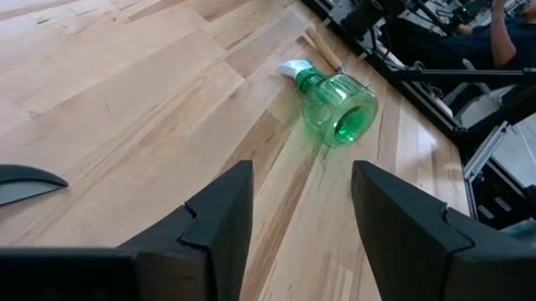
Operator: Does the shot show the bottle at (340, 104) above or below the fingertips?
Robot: Above.
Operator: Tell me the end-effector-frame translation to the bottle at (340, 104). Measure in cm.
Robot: Right: 7 centimeters, then down: 7 centimeters, then forward: 31 centimeters.
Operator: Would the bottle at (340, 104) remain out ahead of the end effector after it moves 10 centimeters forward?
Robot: Yes.
